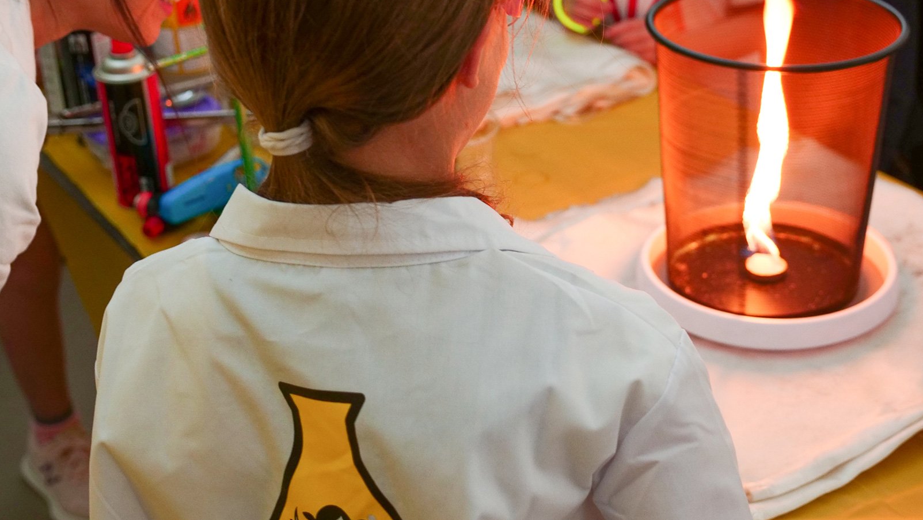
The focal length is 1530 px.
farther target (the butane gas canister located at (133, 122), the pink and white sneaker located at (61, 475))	pink and white sneaker
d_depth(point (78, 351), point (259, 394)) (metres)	1.27
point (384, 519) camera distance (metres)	1.22
